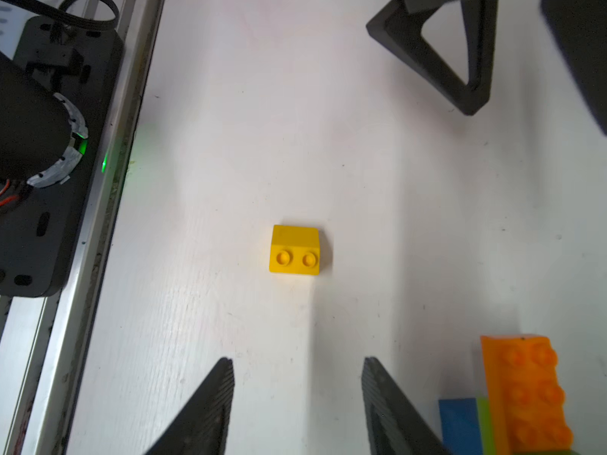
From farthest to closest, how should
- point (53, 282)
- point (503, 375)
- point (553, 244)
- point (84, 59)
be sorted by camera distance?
1. point (553, 244)
2. point (84, 59)
3. point (53, 282)
4. point (503, 375)

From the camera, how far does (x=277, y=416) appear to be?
0.168 meters

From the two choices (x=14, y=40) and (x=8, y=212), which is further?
(x=14, y=40)

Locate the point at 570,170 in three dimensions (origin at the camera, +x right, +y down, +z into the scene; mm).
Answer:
(226, -45, 223)

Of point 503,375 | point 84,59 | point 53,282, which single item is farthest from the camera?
point 84,59

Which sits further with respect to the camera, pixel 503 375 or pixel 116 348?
pixel 116 348

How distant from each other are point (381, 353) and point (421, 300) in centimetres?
4.6

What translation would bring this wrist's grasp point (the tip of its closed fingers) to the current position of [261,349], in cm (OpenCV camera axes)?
(-2.6, 2.8, 7.9)

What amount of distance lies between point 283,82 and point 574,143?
0.257 meters

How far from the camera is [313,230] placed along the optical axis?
179 millimetres

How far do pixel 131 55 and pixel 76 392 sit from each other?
0.234 m

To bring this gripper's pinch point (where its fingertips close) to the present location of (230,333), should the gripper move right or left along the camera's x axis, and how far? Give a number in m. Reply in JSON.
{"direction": "left", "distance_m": 0.048}

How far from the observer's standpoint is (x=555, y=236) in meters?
0.210

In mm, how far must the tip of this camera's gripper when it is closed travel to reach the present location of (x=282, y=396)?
94

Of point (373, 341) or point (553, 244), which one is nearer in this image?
point (373, 341)

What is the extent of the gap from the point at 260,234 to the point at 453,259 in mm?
148

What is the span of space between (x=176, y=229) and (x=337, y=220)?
0.119 metres

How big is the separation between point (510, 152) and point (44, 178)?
35.2 centimetres

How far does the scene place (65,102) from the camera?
0.172m

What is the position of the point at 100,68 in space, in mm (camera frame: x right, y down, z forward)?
(-154, -112, 187)

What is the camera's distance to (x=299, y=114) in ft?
0.689

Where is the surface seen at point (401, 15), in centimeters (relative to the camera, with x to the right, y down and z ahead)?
(4.3, -8.7, 11.3)

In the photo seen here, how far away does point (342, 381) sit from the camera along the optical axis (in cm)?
17.6

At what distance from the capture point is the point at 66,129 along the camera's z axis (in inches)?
6.46

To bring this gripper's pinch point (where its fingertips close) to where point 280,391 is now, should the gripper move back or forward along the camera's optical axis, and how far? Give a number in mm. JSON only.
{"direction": "forward", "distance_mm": 75}

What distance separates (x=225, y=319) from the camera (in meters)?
0.176

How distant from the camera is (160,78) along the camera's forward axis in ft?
0.673
